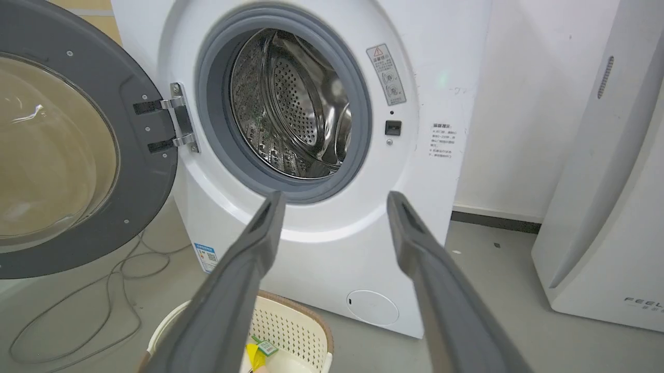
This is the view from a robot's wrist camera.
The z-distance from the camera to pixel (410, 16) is 293 mm.
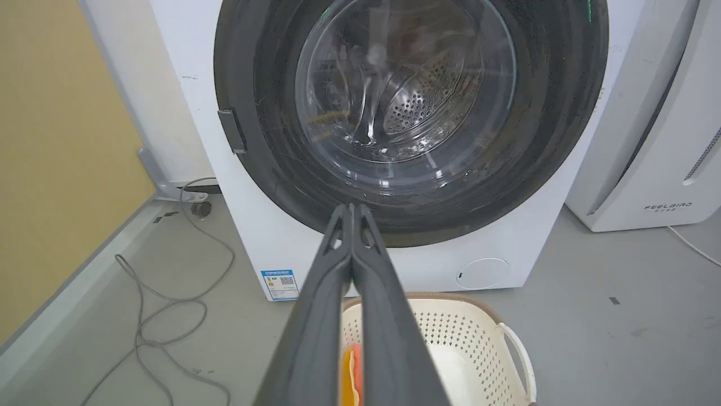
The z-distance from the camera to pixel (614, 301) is 619 mm.
